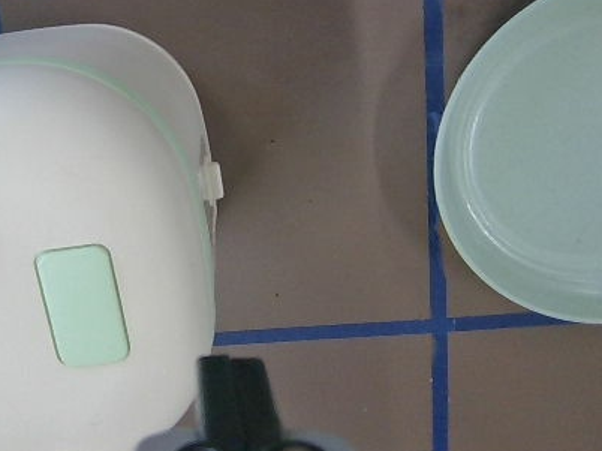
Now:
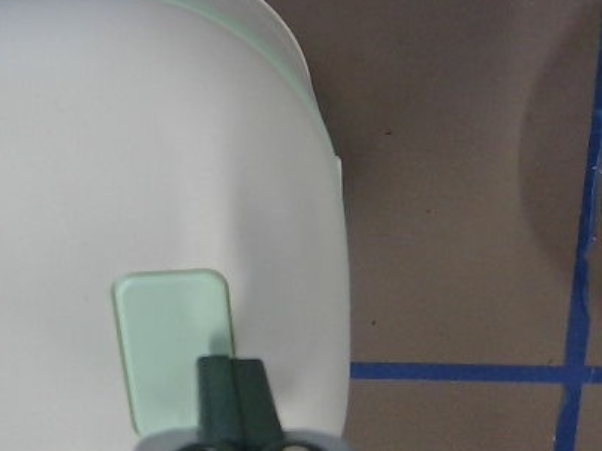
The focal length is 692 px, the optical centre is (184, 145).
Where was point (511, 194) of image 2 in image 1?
[371, 183]
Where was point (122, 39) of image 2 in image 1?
[29, 97]
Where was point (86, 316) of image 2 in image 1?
[18, 282]
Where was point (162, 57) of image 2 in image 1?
[56, 107]
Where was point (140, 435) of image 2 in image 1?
[62, 363]
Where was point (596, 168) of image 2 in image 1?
[434, 158]
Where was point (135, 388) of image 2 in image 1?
[56, 330]
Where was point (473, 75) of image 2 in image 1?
[332, 92]
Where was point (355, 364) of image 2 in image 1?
[266, 331]
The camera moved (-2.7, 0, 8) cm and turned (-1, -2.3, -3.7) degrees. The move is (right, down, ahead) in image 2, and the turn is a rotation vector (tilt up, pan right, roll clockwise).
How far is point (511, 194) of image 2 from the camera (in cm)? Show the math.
Same point in image 1: (371, 183)
Lens distortion: small
With the camera's turn undone = (371, 183) rotated by (1, 2.3, 3.7) degrees = (398, 184)
Disparity in x = 398 - 511 = -113 px
Pixels from centre = 398 - 184 = 214 px
Depth = (focal length * move right - pixels from centre * move ahead) / disparity = (692 * (-2.7) - 214 * 8) / (-113) = (-1868.4 - 1712) / (-113) = -3580.4 / (-113) = 31.7 cm
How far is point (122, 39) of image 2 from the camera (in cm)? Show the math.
Same point in image 1: (29, 97)
Lens distortion: small
With the camera's turn undone = (29, 97) rotated by (1, 2.3, 3.7) degrees = (61, 76)
Disparity in x = 61 - 122 = -61 px
Pixels from centre = 61 - 184 = -123 px
Depth = (focal length * move right - pixels from centre * move ahead) / disparity = (692 * (-2.7) - (-123) * 8) / (-61) = (-1868.4 - (-984)) / (-61) = -884.4 / (-61) = 14.5 cm
